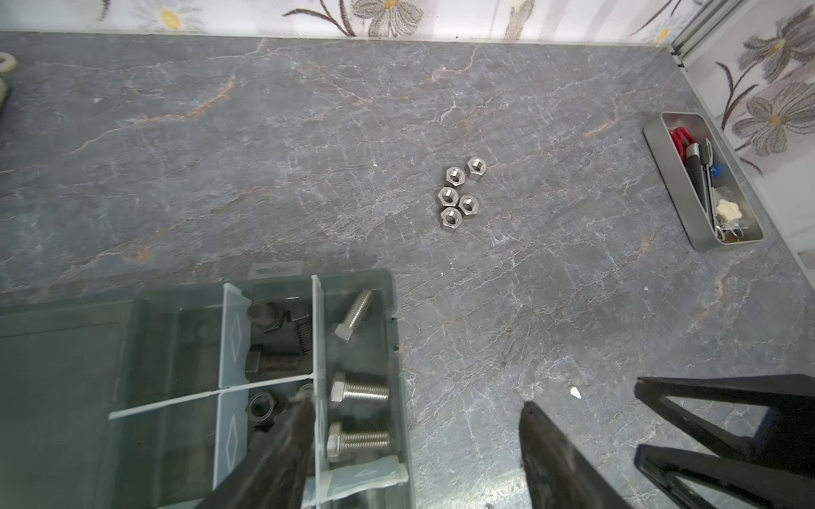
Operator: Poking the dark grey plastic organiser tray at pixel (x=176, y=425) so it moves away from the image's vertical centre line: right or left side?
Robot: Right.
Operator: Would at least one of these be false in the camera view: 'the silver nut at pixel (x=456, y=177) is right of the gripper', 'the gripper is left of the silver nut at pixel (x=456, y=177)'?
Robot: No.
